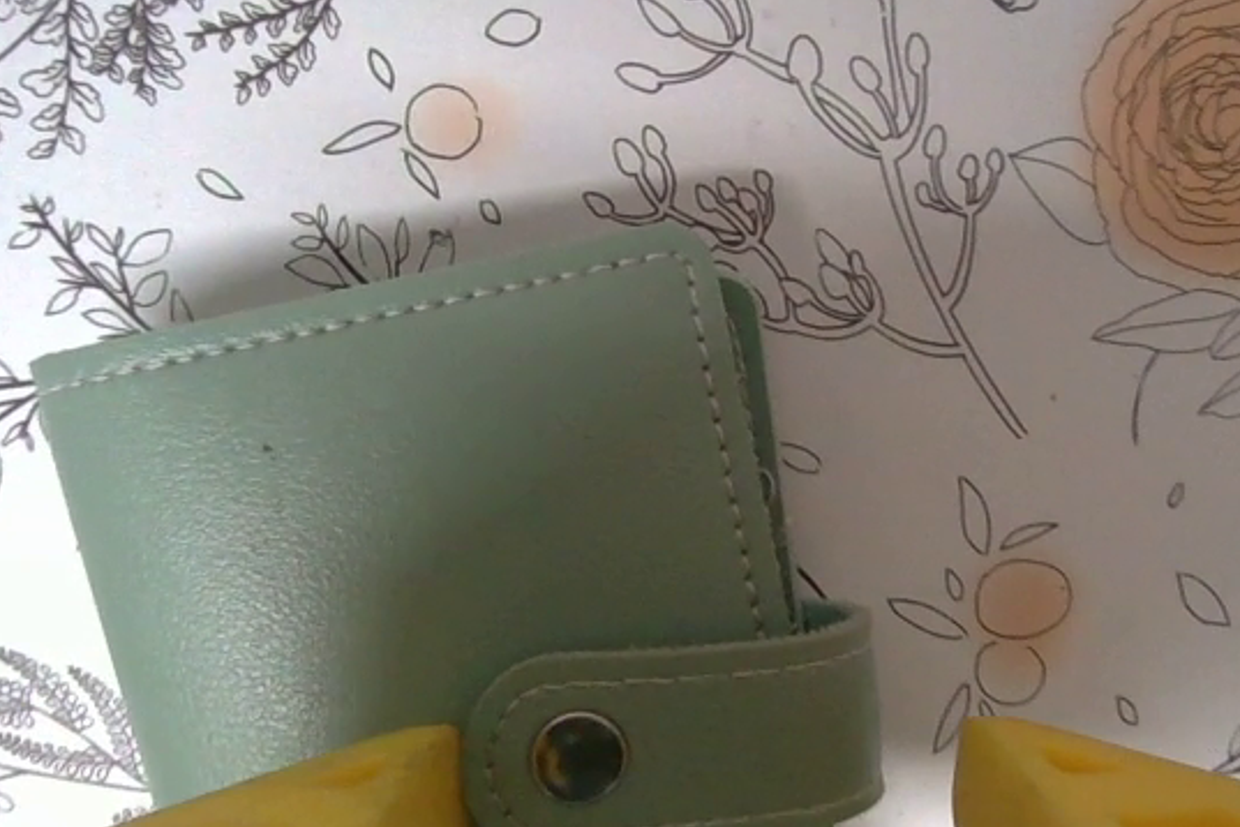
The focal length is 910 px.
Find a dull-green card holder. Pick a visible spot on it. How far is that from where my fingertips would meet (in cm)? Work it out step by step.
Where the fingertips would meet: at (713, 763), depth ≈ 9.3 cm
Dull-green card holder: at (467, 495), depth ≈ 9.0 cm
Forward = object depth - fingertip depth = 9.0 - 9.3 = -0.3 cm
Right of the fingertips ≈ -2.5 cm
Down from the fingertips ≈ -2.8 cm
Total distance = √(forward² + right² + down²) = √((-0.3)² + (-2.5)² + (-2.8)²) = 3.8 cm
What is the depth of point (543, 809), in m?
0.087
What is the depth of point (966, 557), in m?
0.116
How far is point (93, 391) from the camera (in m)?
0.092
